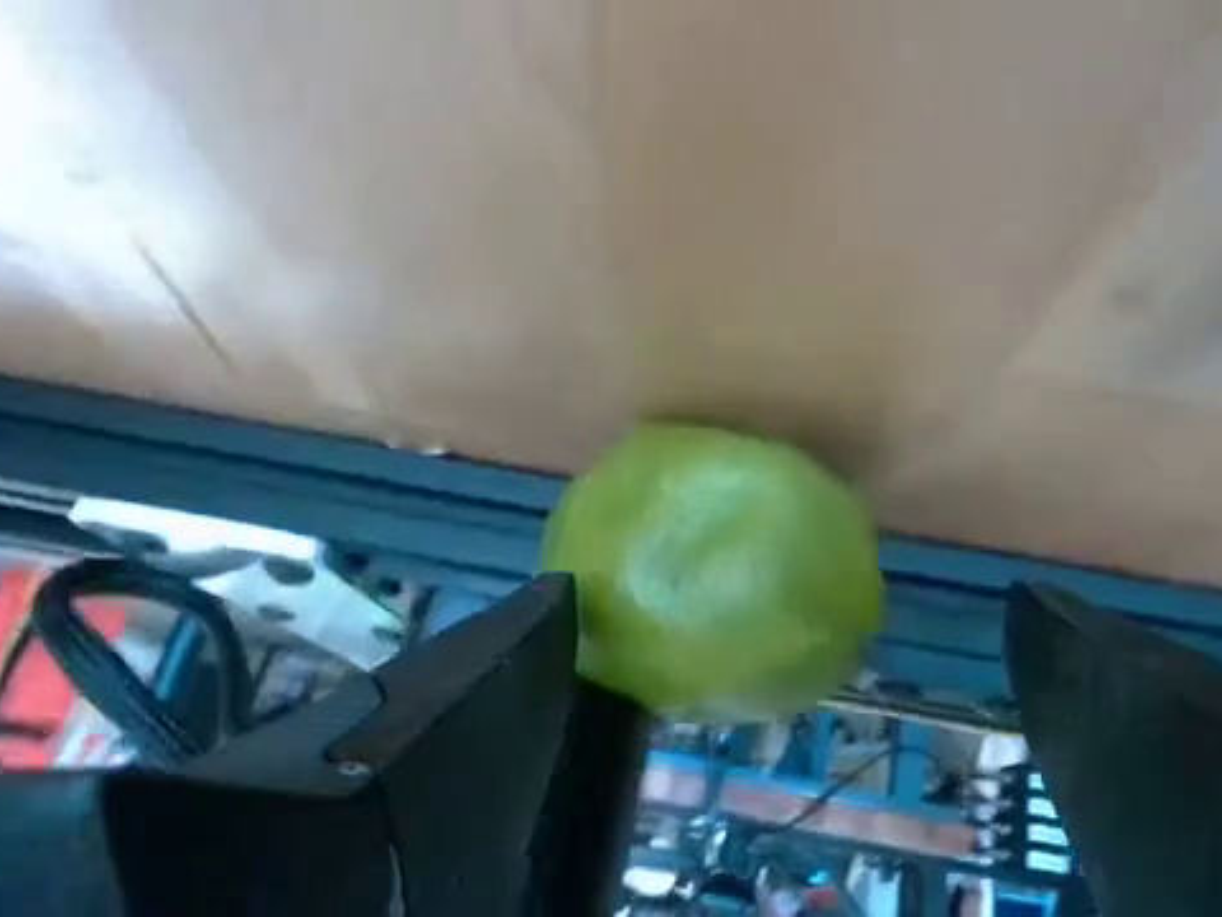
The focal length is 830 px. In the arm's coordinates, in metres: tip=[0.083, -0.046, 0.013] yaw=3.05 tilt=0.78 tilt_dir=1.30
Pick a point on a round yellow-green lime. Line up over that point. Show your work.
Round yellow-green lime: at (716, 571)
Spot straight below the gripper: (803, 582)
Offset right in the image ≈ -0.012 m
Offset up in the image ≈ 0.000 m
Image right, in the arm's axes = (cos(yaw), sin(yaw)) = (cos(3.05), sin(3.05)) = (-0.996, 0.091)
Image up, in the arm's axes = (-sin(yaw), cos(yaw)) = (-0.091, -0.996)
Move = offset right × image right + offset up × image up = -0.012 × (-0.996, 0.091) + 0.000 × (-0.091, -0.996) = (0.012, -0.001) m
New position = tip + move = (0.083, -0.046) + (0.012, -0.001) = (0.095, -0.047) m
Distance to move = √(0.012² + (-0.001)²) = 0.012 m
Lined up before moving (within 0.02 m)? 0.012 < 0.02, so yes
